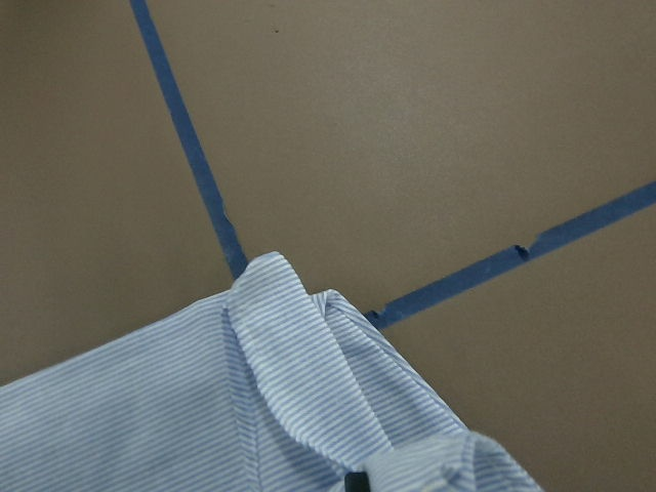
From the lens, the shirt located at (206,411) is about 8 in away.
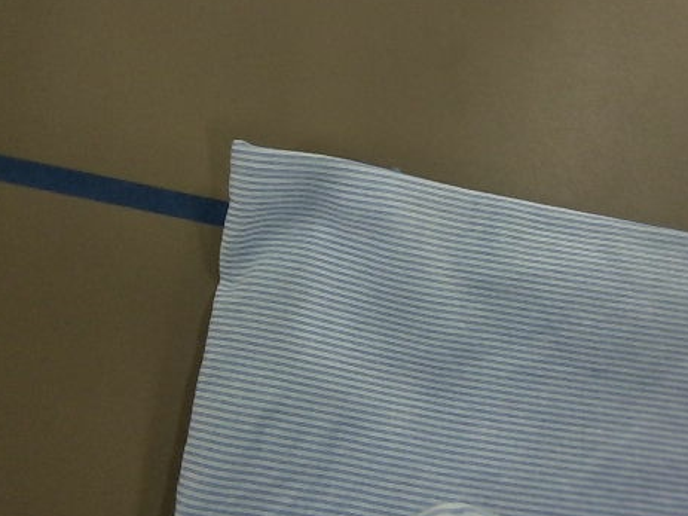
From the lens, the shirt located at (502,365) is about 10 in away.
